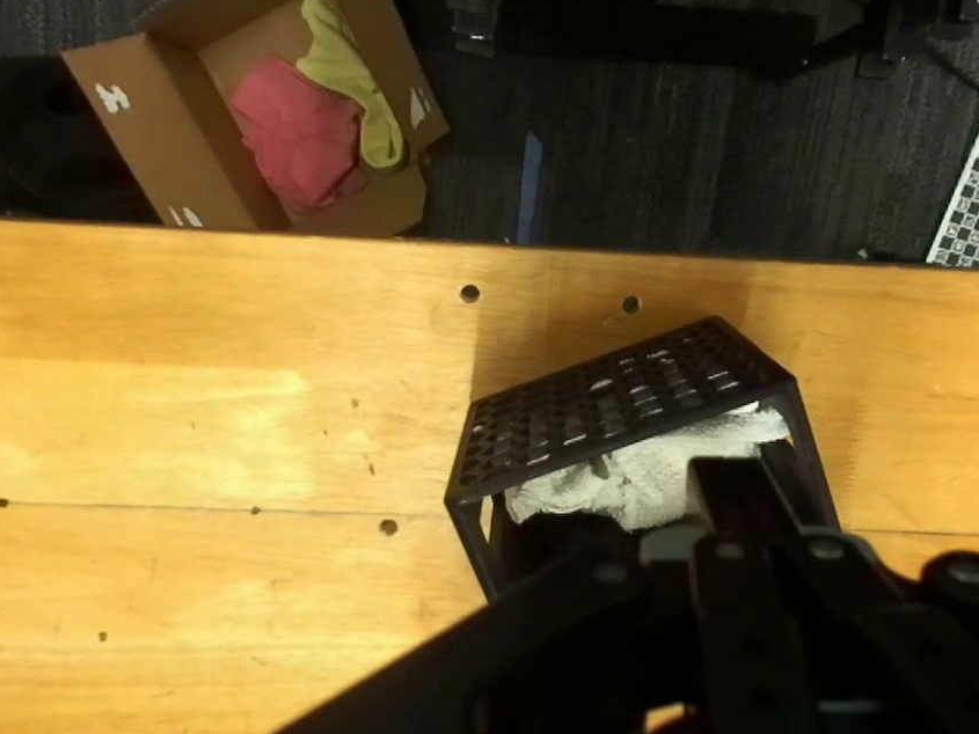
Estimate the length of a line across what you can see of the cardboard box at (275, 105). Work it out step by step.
Real size ~ 38.8 cm
Edges: (93, 105), (437, 105)
Size in the image = 437 - 93 = 344 px
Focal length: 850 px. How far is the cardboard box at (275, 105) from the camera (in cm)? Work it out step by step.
Depth = focal length * real size / size in the image = 850 * 38.8 / 344 = 95.9 cm
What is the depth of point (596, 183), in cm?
125.3
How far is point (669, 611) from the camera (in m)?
0.122
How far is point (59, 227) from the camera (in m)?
0.402
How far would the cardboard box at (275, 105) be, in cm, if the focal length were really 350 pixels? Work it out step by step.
Depth = focal length * real size / size in the image = 350 * 38.8 / 344 = 39.5 cm
